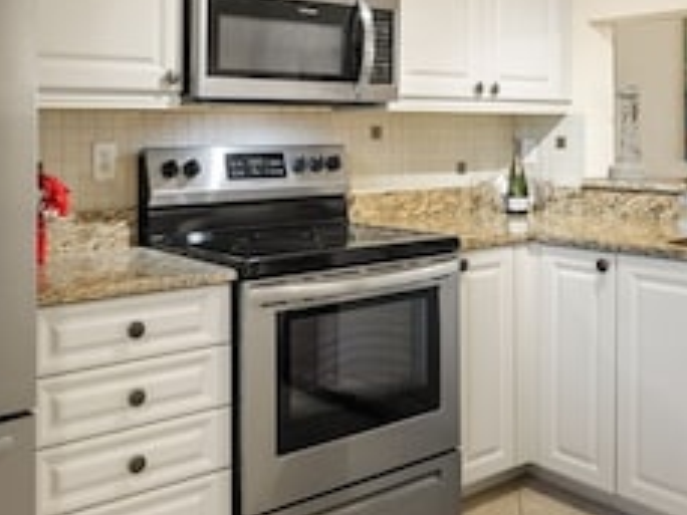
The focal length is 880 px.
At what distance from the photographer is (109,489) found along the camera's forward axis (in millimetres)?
2192

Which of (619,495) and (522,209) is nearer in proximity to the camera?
(619,495)

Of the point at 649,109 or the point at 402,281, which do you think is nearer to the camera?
the point at 402,281

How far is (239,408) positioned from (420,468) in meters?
0.67

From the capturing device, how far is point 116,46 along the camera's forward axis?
2389 millimetres

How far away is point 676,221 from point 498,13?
1.02 meters

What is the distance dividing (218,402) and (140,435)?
0.70ft

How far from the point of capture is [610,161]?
11.6 ft

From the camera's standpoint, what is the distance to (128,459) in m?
2.21

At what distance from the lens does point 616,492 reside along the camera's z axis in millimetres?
2873

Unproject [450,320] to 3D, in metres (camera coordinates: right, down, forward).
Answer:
(0.34, 0.19, 2.75)

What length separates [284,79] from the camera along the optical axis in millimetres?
2650

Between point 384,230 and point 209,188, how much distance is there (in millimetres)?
577

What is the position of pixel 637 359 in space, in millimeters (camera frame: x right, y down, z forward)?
(922, 312, 2740)

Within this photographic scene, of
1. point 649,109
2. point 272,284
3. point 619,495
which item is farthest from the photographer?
point 649,109

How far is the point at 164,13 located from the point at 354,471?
1397mm

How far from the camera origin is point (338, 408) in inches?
99.9

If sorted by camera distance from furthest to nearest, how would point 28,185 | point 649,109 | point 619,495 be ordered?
point 649,109, point 619,495, point 28,185

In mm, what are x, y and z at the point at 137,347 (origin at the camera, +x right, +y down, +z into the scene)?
(-484, 205, 2179)

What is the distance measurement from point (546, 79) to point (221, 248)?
5.28 ft

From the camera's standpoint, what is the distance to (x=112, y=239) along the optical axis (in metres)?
2.69

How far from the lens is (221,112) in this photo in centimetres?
290

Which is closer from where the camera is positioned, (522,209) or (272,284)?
(272,284)
